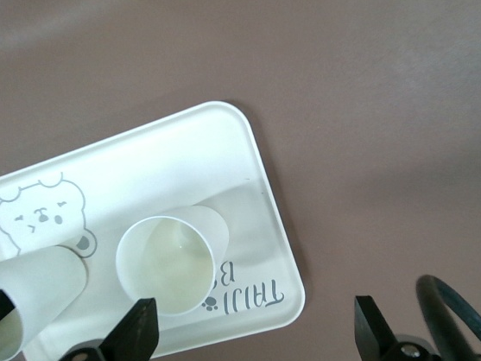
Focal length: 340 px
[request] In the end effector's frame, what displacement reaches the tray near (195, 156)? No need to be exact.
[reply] 0.06 m left; 0.06 m up; 0.16 m forward
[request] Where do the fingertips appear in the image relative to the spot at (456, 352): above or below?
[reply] above
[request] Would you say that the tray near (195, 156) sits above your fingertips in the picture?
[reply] yes
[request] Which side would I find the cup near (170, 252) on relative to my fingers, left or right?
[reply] left
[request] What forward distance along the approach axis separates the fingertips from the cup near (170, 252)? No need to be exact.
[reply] 0.15 m
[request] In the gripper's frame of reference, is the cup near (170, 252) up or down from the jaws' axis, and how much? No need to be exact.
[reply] 0.03 m down
